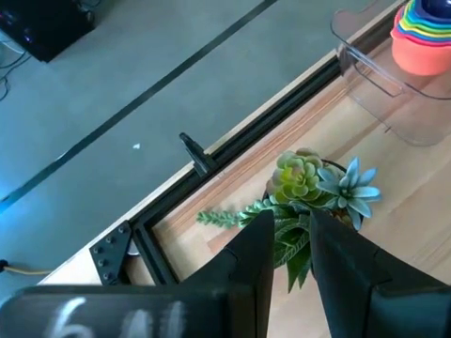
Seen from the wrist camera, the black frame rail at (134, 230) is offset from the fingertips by 180 mm to the left.
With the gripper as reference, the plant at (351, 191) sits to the right.
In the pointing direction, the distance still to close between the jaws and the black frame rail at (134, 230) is 241 mm.
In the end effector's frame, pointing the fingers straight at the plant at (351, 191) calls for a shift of 64 mm to the right and 52 mm down.
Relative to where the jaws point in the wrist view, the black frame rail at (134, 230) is 147 mm down.
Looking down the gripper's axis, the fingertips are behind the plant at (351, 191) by 149 mm.
